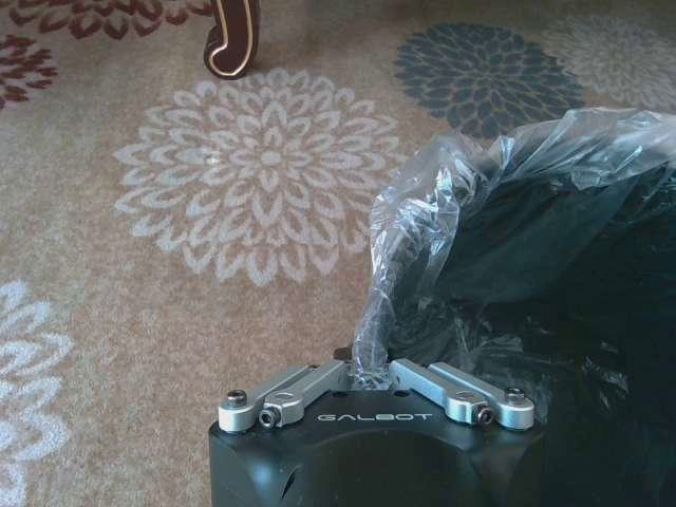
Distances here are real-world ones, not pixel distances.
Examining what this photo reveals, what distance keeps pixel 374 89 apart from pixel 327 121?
0.419ft

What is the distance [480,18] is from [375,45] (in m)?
0.284

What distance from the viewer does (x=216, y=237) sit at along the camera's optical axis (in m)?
0.561

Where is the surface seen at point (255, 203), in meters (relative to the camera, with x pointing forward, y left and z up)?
(0.597, 0.122, 0.081)

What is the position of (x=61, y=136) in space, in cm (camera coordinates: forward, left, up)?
(62.4, 42.1, 18.7)

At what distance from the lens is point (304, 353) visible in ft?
1.614

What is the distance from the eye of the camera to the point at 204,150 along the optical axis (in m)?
0.639

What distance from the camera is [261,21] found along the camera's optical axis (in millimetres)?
831

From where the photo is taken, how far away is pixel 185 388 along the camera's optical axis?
0.457 meters

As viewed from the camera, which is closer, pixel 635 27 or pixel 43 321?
pixel 43 321

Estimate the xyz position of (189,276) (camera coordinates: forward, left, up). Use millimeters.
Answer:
(527, 191, -21)

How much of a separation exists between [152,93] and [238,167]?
0.222m

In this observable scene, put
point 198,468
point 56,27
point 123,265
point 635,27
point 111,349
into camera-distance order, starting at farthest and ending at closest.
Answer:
point 635,27 > point 56,27 > point 123,265 > point 111,349 > point 198,468

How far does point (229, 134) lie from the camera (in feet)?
2.171

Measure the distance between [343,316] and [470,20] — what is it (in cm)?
77.1

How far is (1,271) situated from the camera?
0.504m

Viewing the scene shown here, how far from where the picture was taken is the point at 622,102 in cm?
81.5

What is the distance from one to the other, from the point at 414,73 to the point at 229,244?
0.504 metres

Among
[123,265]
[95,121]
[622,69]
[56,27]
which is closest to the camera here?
[123,265]

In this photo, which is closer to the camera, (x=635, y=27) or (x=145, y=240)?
(x=145, y=240)

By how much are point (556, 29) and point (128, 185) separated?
0.954 metres

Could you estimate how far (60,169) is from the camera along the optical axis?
59.3 centimetres

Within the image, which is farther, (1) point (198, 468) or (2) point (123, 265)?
(2) point (123, 265)
